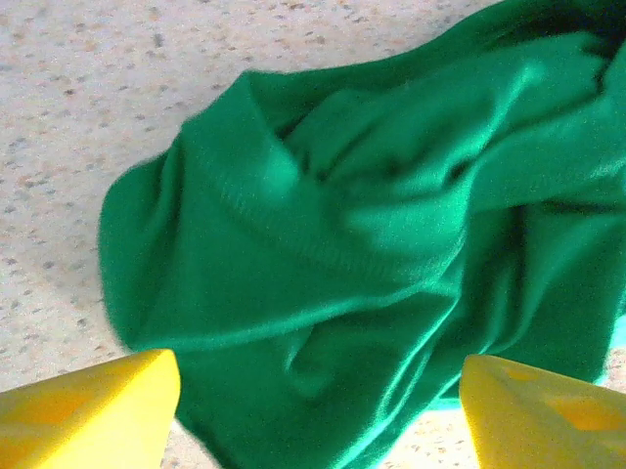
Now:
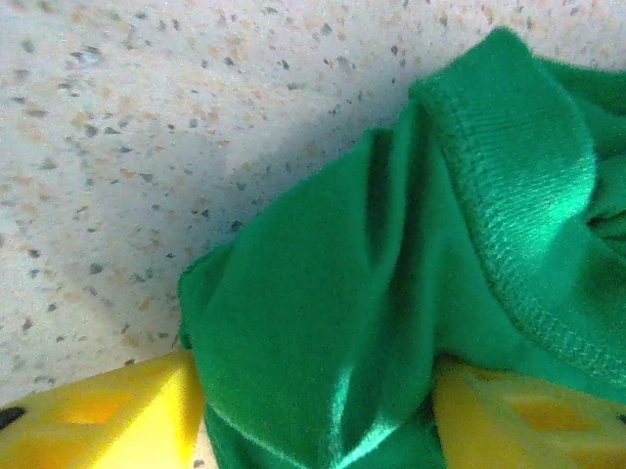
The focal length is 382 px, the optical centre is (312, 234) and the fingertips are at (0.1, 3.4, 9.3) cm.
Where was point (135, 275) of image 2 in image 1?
[72, 265]
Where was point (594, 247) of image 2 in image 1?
[324, 196]
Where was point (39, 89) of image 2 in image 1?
out of view
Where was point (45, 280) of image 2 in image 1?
[19, 277]
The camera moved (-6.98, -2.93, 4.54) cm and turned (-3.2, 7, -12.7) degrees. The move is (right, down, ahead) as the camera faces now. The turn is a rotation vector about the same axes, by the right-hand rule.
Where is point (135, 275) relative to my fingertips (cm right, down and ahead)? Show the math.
Match in image 1: (72, 265)
Lens distortion: small
Corrected for the turn = (72, 265) rotated by (3.2, -7, 12.7) degrees = (3, 182)
Disparity in x = 3 - 135 = -132 px
Pixels from centre = 3 - 312 = -309 px
Depth = (focal length * move right - pixels from centre * move ahead) / disparity = (382 * (-6.98) - (-309) * 4.54) / (-132) = (-2666.36 - (-1402.86)) / (-132) = -1263.5 / (-132) = 9.6 cm
Right of the camera = (x - centre x) * depth / focal length = (135 - 312) * 9.6 / 382 = -4.4 cm
Down from the camera = (y - centre y) * depth / focal length = (275 - 234) * 9.6 / 382 = 1.0 cm
Offset = (right, down, depth) - fingertips = (-4.4, 1.0, 9.6) - (0.1, 3.4, 9.3) = (-4.5, -2.4, 0.3) cm
Is that point where the fingertips would close? no
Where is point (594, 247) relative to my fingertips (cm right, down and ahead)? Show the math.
Match in image 1: (324, 196)
Lens distortion: small
Corrected for the turn = (324, 196) rotated by (3.2, -7, 12.7) degrees = (288, 173)
Disparity in x = 288 - 594 = -306 px
Pixels from centre = 288 - 312 = -24 px
Depth = (focal length * move right - pixels from centre * move ahead) / disparity = (382 * (-6.98) - (-24) * 4.54) / (-306) = (-2666.36 - (-108.96)) / (-306) = -2557.4 / (-306) = 8.4 cm
Right of the camera = (x - centre x) * depth / focal length = (594 - 312) * 8.4 / 382 = 6.2 cm
Down from the camera = (y - centre y) * depth / focal length = (247 - 234) * 8.4 / 382 = 0.3 cm
Offset = (right, down, depth) - fingertips = (6.2, 0.3, 8.4) - (0.1, 3.4, 9.3) = (6.1, -3.1, -0.9) cm
Is that point where the fingertips would close? no
